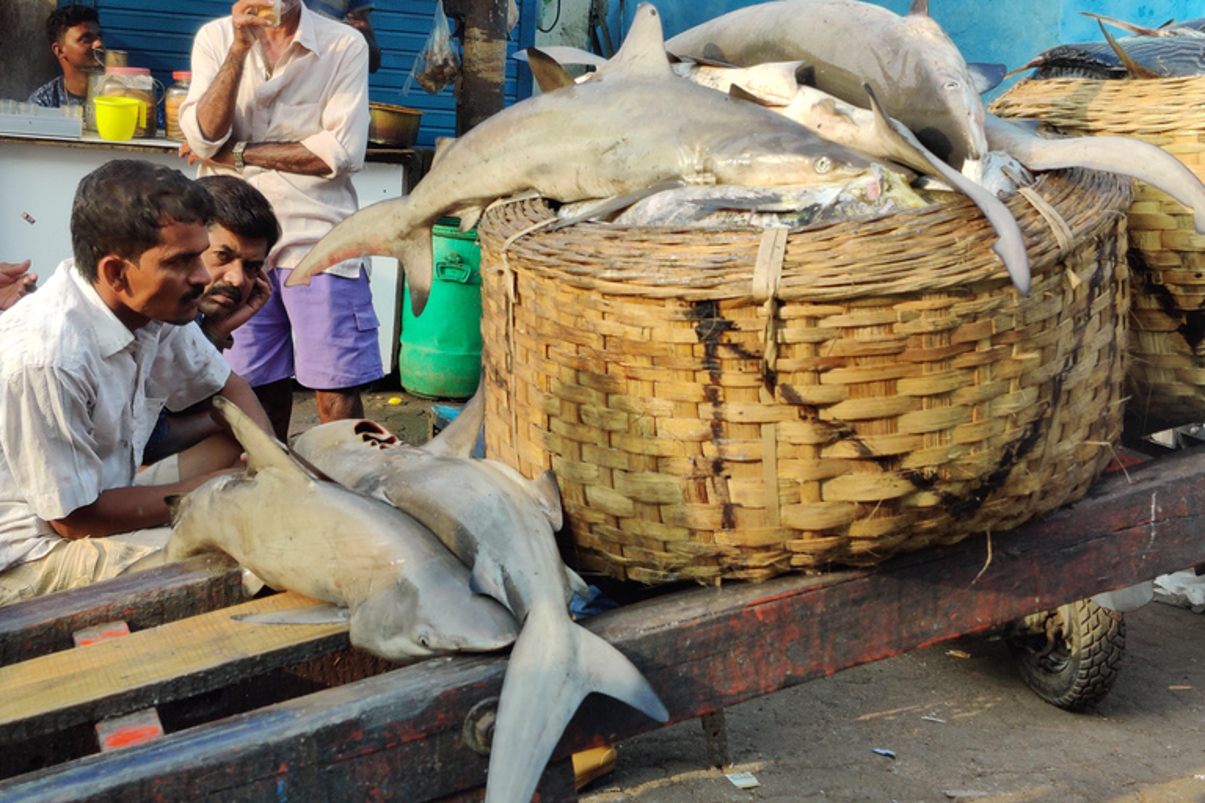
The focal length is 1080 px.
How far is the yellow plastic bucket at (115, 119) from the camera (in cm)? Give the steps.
Edge pixels: (94, 116), (139, 116)
Real size ≈ 24.3 cm
Apparent size = 139 - 94 = 45 px
Depth = focal length · real size / apparent size = 1080 · 24.3 / 45 = 583.2 cm
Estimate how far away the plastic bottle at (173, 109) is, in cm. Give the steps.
Edge pixels: (179, 70), (172, 140)
Real size ≈ 39.1 cm
Apparent size = √((179 - 172)² + (140 - 70)²) = 70 px
Depth = focal length · real size / apparent size = 1080 · 39.1 / 70 = 603.3 cm
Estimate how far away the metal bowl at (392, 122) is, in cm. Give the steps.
Edge pixels: (369, 125), (420, 125)
Real size ≈ 29.8 cm
Apparent size = 420 - 369 = 51 px
Depth = focal length · real size / apparent size = 1080 · 29.8 / 51 = 631.1 cm
